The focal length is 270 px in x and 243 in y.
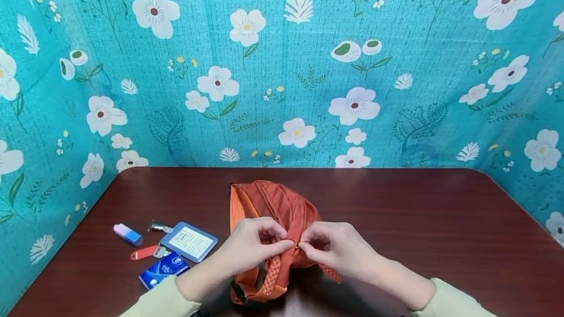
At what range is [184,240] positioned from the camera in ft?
1.841

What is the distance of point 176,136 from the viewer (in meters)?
0.691

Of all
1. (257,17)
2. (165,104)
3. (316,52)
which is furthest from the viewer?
(165,104)

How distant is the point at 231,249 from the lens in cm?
39.4

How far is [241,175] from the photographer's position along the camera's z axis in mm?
793

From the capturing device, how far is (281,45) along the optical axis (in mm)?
542

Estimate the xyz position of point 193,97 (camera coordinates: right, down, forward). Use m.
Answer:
(-0.204, -0.157, 0.601)

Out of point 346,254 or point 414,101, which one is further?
point 414,101

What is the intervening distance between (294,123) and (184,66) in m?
0.301

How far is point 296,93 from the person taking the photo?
0.625 metres

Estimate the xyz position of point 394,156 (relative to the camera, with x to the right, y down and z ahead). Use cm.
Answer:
(30.3, -0.7, 76.6)

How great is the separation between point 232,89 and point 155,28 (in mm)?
198

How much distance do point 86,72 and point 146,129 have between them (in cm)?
19.5

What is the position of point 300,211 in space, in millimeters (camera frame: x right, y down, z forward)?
(32, 103, 486)

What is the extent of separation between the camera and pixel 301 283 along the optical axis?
49.9 centimetres

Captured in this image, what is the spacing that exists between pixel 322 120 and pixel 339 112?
0.152ft

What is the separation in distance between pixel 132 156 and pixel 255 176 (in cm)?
36.0

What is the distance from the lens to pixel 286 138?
71.1 centimetres

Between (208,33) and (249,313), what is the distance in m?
0.565

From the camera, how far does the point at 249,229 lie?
406mm

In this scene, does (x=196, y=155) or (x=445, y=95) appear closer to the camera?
(x=445, y=95)

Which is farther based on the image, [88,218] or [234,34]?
[88,218]

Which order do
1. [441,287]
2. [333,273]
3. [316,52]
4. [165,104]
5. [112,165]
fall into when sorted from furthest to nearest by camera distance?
1. [112,165]
2. [165,104]
3. [316,52]
4. [333,273]
5. [441,287]
